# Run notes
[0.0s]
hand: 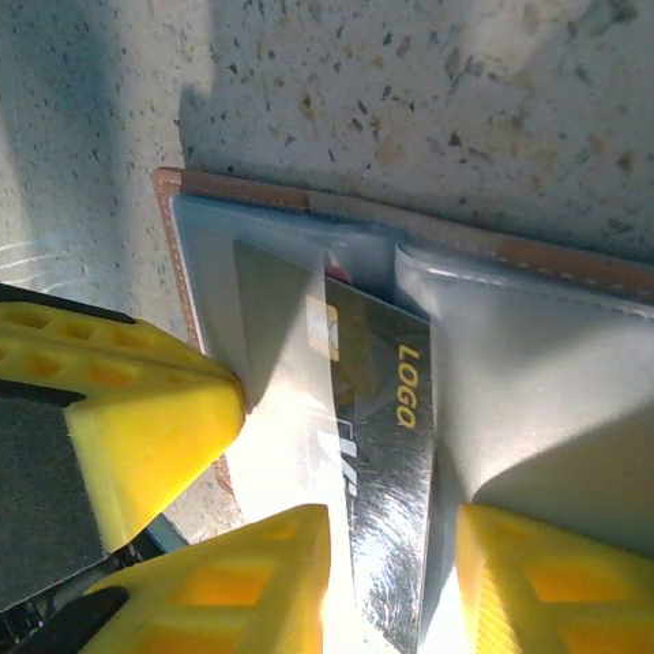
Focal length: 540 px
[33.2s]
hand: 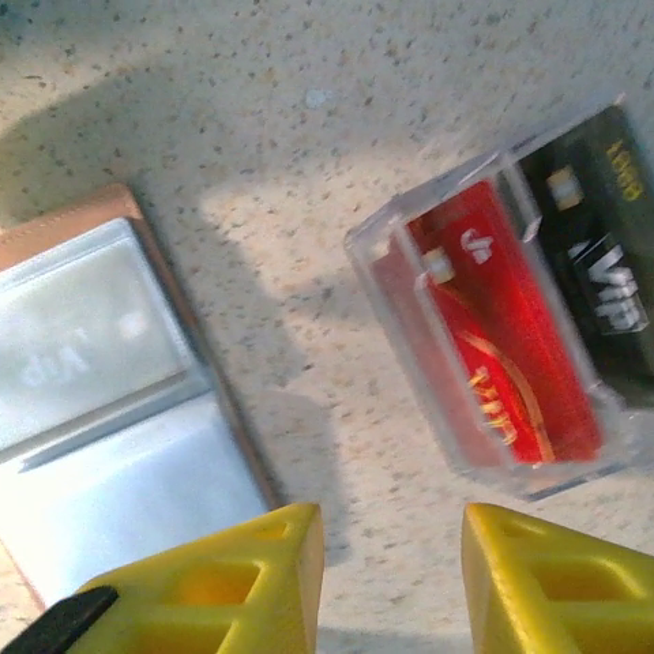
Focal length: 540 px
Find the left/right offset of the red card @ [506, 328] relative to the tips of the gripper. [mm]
36 mm right
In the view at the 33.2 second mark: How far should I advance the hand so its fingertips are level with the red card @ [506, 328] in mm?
81 mm
